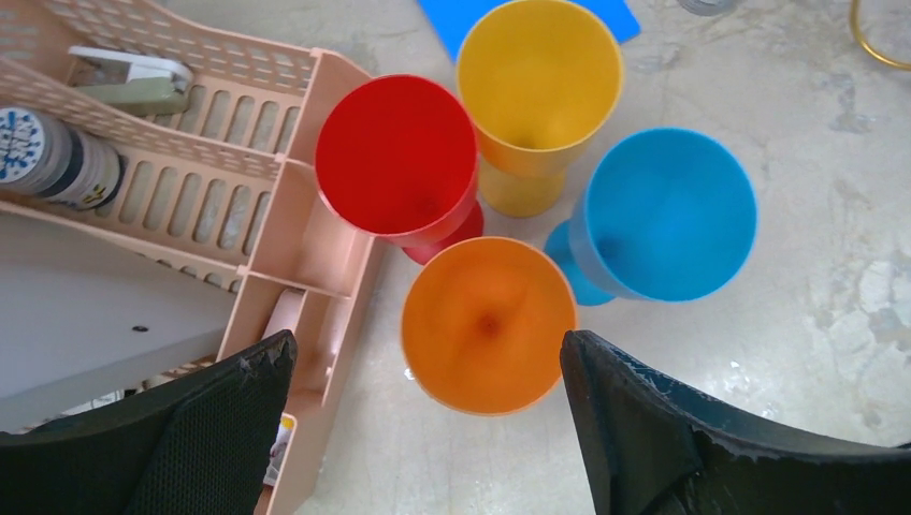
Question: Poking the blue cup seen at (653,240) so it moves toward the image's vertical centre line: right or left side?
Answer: right

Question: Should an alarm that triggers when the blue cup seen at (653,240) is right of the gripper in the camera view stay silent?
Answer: no

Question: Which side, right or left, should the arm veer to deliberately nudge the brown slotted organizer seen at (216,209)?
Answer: left

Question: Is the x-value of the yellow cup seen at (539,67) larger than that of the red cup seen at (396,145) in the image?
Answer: yes

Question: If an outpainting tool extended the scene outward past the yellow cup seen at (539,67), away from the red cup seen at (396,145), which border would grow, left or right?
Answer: right

